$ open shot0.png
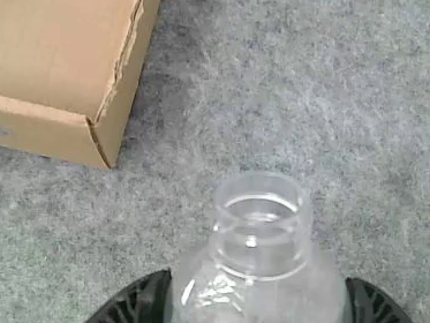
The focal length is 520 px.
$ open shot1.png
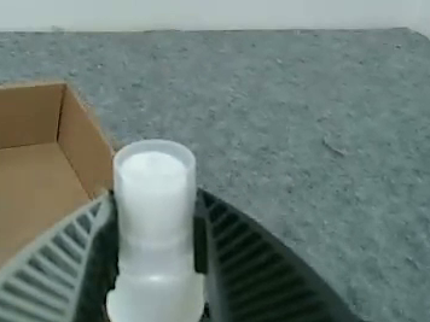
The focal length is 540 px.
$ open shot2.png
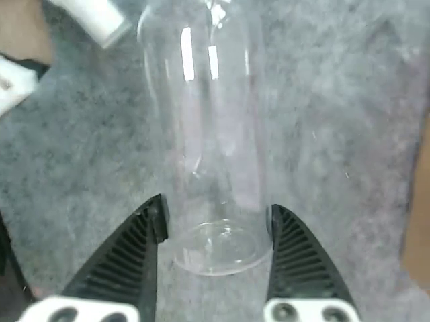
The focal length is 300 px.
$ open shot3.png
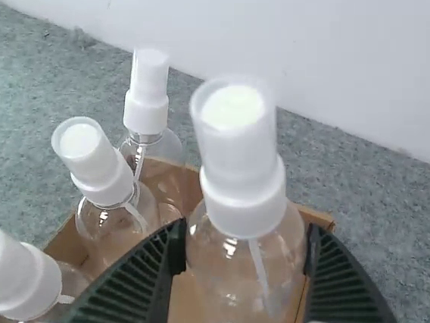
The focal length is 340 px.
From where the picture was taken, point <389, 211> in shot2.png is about 0.20 m away.
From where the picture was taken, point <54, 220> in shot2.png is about 0.18 m away.
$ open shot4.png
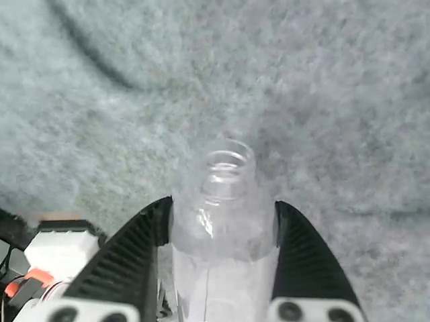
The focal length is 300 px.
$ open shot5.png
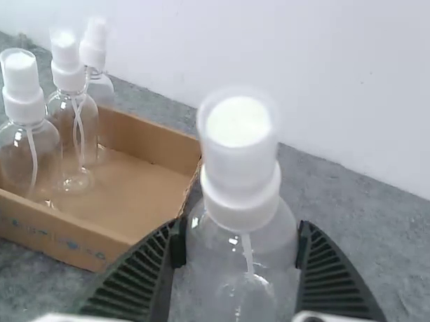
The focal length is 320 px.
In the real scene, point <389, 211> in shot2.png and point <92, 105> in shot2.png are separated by 0.19 m, point to point.
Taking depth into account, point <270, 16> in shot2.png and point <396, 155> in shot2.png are 0.11 m apart.
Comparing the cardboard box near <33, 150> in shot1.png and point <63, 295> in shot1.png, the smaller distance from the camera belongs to point <63, 295> in shot1.png.
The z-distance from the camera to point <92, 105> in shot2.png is 0.16 m.
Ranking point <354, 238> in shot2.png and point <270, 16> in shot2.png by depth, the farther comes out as point <354, 238> in shot2.png.
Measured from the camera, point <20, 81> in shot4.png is 0.14 m away.
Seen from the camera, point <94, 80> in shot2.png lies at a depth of 0.16 m.
